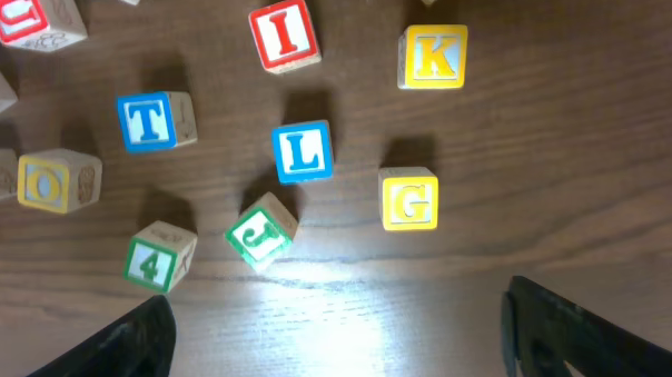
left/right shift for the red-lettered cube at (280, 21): 1.0 inches to the left.
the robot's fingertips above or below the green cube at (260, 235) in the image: Below.
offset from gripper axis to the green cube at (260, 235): 1.6 inches to the left / 1.7 inches down.
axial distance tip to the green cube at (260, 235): 4.2 inches.
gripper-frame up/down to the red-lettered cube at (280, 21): 2.8 inches up.
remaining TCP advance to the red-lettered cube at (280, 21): 5.1 inches.
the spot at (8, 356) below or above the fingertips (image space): Below.
